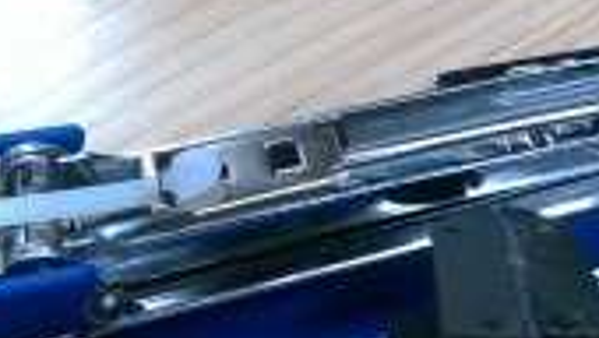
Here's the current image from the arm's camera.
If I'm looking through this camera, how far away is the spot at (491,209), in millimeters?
96 mm
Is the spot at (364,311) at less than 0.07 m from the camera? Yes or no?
no
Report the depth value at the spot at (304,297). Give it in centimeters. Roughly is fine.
11 cm
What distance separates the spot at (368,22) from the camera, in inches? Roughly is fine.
7 in
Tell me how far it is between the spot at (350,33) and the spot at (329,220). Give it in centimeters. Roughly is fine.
7 cm
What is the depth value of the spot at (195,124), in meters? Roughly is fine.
0.15 m
